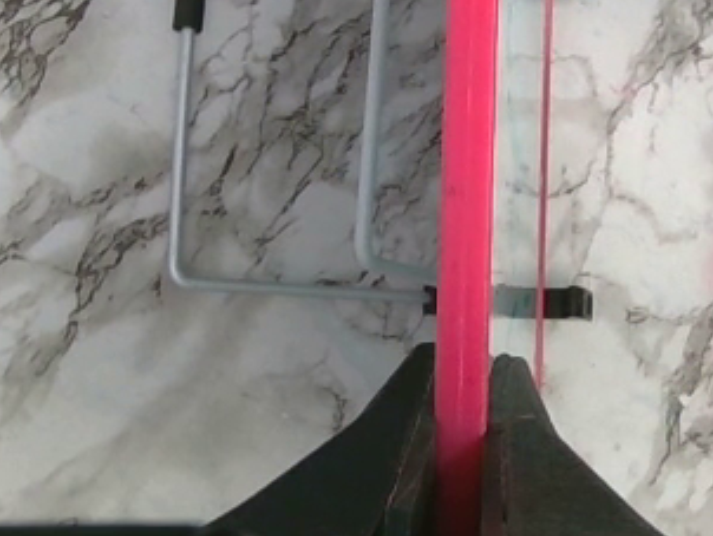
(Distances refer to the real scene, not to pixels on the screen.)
The point at (72,463) and the point at (393,201) sit about 15.2 cm from each other.
Looking through the camera, the point at (369,232) is about 30.2 cm away.
From the viewpoint of this photo, the point at (72,463) is 32.9 cm away.
The point at (86,192) lies at roughly 33.3 cm from the camera.
The point at (102,251) and the point at (86,192) are 2.1 cm apart.
Between the point at (428,383) and the point at (102,251), the lens is nearest to the point at (428,383).
The distance from the camera to the point at (393,201) is 37.8 cm.
